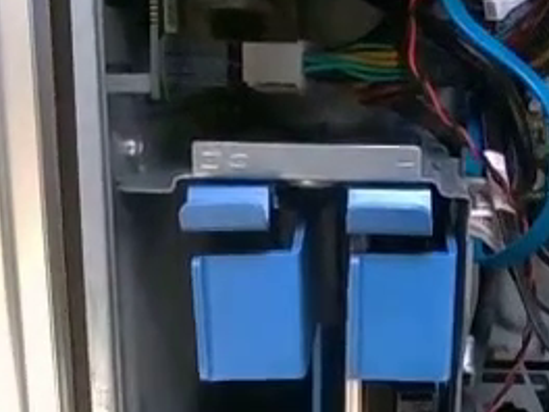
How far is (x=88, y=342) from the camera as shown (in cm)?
15.6

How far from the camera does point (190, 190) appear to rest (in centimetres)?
16.3

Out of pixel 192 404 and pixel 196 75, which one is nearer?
pixel 196 75

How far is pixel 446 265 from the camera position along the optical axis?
157 mm

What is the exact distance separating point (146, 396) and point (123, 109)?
6.6cm

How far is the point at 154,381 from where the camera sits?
0.19 m

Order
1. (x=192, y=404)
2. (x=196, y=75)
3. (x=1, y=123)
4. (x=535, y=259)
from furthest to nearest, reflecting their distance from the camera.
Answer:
(x=1, y=123)
(x=535, y=259)
(x=192, y=404)
(x=196, y=75)

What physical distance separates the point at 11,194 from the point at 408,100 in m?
0.18

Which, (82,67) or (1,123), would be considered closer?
(82,67)

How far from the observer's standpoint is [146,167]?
6.70 inches

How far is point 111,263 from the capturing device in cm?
15.7

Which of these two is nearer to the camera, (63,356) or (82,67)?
(82,67)

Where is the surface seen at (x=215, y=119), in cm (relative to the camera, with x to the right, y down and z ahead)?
(-1.4, -2.0, 19.8)

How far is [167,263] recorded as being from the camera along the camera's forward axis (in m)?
0.19

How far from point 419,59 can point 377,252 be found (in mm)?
73

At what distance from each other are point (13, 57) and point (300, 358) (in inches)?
8.36

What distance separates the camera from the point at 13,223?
34.1 cm

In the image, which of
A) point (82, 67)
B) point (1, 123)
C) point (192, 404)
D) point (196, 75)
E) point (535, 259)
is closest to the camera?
point (82, 67)

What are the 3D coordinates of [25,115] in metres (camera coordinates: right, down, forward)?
(-0.096, -0.035, 0.332)

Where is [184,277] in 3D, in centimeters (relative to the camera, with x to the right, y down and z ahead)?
(-2.2, 1.8, 20.5)

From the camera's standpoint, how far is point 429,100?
212mm

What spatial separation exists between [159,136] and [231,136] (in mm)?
33

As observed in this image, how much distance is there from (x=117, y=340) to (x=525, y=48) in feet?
0.46
